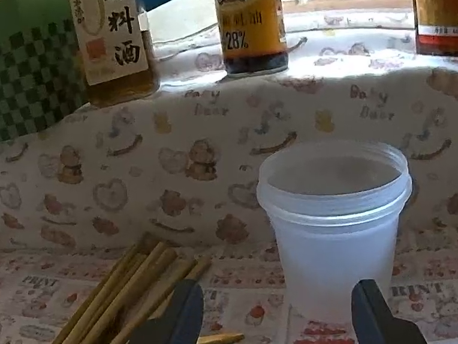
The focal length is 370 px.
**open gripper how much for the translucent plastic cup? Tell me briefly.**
Just about 7.5 centimetres.

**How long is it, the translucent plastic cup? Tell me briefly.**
12.9 centimetres.

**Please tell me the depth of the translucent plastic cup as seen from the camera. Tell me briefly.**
It's about 19.1 centimetres away.

